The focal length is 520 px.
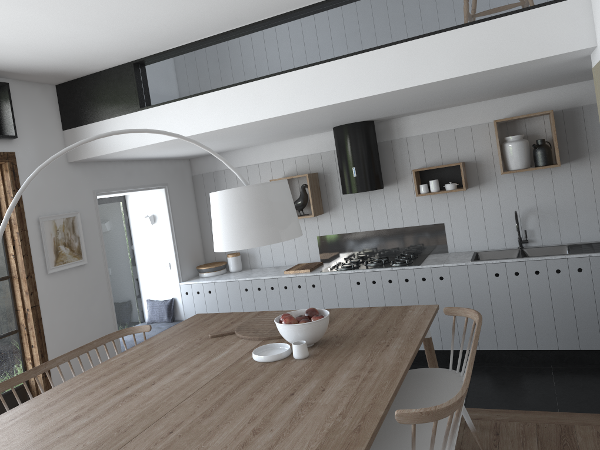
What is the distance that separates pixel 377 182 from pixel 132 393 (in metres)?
3.21

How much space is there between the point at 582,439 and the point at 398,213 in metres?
2.71

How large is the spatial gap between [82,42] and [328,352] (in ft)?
8.58

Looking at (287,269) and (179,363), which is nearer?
(179,363)

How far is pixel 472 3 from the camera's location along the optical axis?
318 centimetres

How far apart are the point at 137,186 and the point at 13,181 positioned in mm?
1453

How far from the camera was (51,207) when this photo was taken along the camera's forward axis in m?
4.29

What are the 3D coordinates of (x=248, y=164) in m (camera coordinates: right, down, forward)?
(-0.60, -0.70, 5.95)

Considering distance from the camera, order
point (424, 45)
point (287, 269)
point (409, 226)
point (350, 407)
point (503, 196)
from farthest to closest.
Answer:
point (287, 269), point (409, 226), point (503, 196), point (424, 45), point (350, 407)

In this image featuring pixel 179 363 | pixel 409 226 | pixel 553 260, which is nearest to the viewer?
pixel 179 363

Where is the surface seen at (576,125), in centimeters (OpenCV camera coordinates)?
(242, -88, 467)

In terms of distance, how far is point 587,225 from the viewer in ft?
15.6

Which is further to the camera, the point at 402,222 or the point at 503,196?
the point at 402,222

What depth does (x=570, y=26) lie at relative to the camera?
2.94 metres

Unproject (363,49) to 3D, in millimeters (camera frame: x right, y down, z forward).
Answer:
(425, -1179, 3458)

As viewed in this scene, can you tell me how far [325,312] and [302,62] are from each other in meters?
1.76

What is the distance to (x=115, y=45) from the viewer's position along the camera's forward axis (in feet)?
11.9

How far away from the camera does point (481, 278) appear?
4.60m

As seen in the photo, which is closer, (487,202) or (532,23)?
(532,23)

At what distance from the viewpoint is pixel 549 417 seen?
335 centimetres

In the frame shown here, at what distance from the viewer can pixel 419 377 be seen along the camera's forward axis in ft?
10.00

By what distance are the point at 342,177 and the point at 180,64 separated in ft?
6.44

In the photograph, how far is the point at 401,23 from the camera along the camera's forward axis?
3.34 m
